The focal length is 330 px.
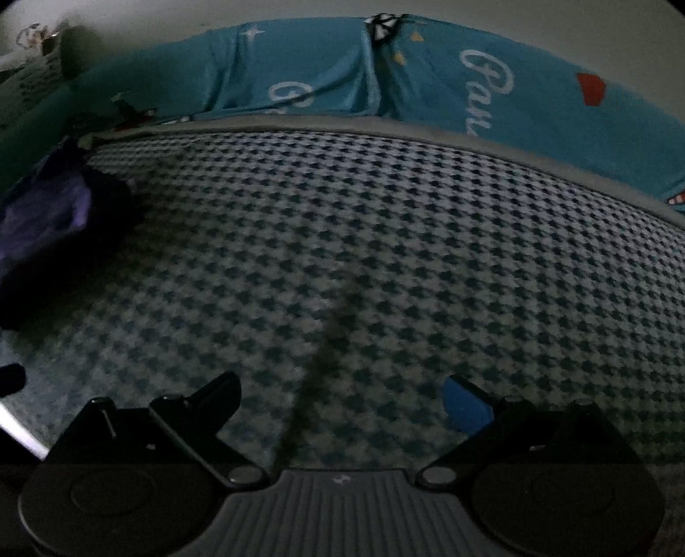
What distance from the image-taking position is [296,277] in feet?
0.936

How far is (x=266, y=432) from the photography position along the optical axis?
0.202 meters

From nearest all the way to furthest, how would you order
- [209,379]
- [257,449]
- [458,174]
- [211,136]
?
[257,449] < [209,379] < [458,174] < [211,136]

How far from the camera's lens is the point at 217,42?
410mm

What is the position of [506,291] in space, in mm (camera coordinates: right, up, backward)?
(148, -10, -269)

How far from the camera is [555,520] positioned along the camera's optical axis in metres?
0.034

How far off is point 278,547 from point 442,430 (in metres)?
0.192

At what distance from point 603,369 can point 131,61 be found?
86.6cm

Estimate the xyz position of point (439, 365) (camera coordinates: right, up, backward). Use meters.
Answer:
(0.072, -0.065, -0.231)

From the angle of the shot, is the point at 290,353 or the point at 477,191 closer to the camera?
the point at 290,353

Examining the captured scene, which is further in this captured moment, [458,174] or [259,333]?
[458,174]

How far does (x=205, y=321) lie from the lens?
26.0 centimetres

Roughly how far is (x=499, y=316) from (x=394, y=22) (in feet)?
1.346

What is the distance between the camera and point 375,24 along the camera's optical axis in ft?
1.169

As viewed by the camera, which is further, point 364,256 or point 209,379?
point 364,256

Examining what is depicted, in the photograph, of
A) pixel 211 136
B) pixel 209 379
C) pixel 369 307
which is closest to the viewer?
pixel 209 379

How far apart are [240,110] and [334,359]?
0.435 meters

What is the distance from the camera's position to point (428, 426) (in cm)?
20.2

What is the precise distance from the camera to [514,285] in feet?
0.893

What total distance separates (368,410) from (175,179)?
38.2 centimetres

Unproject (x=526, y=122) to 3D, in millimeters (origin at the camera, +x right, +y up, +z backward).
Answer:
(257, 221, -369)

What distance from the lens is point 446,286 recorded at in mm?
275

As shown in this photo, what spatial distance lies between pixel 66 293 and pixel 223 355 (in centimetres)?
23.6
